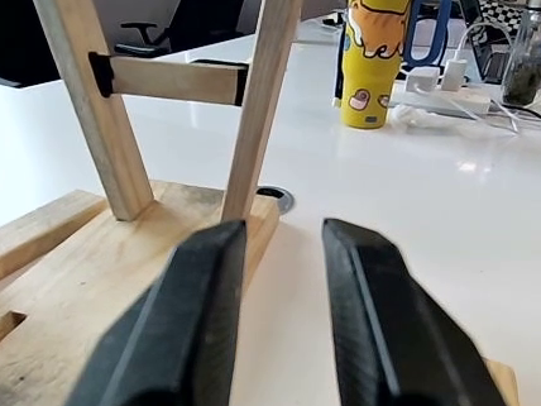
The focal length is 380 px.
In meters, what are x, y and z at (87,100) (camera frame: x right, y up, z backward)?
(-0.128, 0.072, -0.275)

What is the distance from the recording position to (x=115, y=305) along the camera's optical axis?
0.750 feet

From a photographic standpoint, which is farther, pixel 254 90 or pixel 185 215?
pixel 185 215

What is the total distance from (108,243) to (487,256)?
29.9 cm

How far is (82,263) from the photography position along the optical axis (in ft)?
0.86

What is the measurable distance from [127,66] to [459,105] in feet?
1.72

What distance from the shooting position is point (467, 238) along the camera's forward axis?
13.15 inches

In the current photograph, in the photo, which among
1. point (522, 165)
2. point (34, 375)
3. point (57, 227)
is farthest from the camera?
point (522, 165)

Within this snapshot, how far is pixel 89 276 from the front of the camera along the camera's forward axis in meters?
0.25

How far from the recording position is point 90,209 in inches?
13.28

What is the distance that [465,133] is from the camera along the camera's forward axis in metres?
0.56

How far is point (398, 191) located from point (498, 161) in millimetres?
167

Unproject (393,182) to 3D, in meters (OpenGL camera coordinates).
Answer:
(0.136, 0.022, -0.422)

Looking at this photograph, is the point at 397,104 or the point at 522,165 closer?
the point at 522,165

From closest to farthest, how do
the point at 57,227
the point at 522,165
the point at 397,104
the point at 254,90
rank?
the point at 254,90 < the point at 57,227 < the point at 522,165 < the point at 397,104

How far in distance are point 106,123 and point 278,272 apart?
6.67 inches

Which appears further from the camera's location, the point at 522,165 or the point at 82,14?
the point at 522,165

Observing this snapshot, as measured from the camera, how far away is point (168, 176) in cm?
43.3

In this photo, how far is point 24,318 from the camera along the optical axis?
22.3 centimetres

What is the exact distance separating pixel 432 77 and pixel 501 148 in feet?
0.56

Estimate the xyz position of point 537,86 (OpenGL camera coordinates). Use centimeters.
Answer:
(44.4, 19.2, -64.2)

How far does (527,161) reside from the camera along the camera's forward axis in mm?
477

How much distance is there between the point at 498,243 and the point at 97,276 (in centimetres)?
31.8
